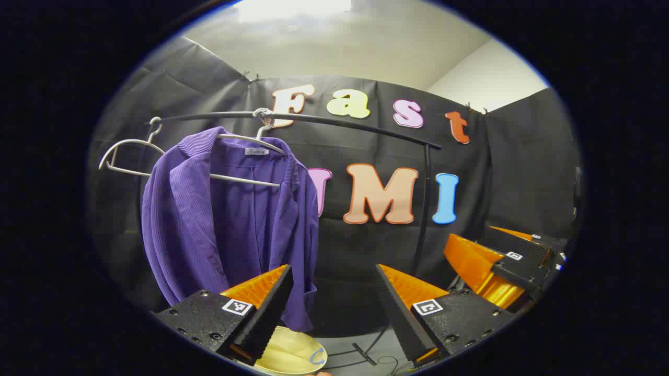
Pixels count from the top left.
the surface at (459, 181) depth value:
73.1 cm.
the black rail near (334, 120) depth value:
35.3 cm.
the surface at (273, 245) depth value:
34.3 cm.
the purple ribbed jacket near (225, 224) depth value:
30.9 cm.
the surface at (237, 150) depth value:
29.1 cm.
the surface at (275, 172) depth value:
37.7 cm.
